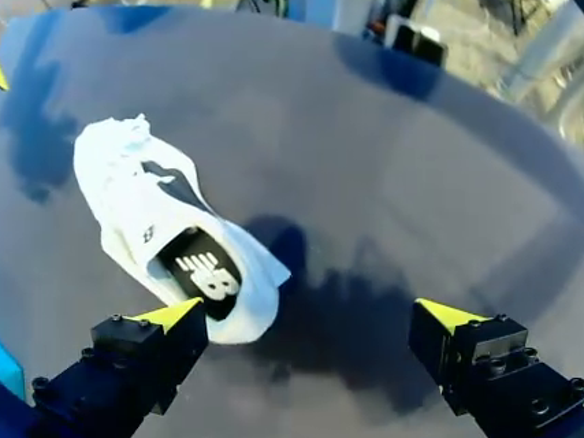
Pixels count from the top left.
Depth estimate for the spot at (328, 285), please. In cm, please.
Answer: 28.4 centimeters
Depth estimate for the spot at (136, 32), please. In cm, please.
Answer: 33.7 centimeters
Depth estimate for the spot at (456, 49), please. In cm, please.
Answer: 118.0 centimeters
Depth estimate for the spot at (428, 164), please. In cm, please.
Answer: 30.1 centimeters
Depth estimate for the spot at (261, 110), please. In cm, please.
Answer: 31.2 centimeters
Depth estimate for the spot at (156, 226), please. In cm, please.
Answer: 19.5 centimeters
